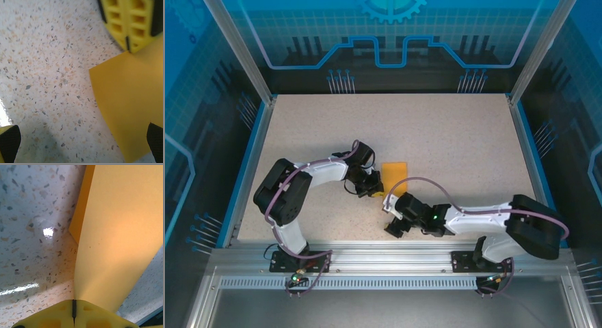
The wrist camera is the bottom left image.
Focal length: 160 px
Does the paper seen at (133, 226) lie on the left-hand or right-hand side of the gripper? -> right
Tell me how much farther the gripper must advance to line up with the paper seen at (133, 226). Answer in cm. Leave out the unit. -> 3.4
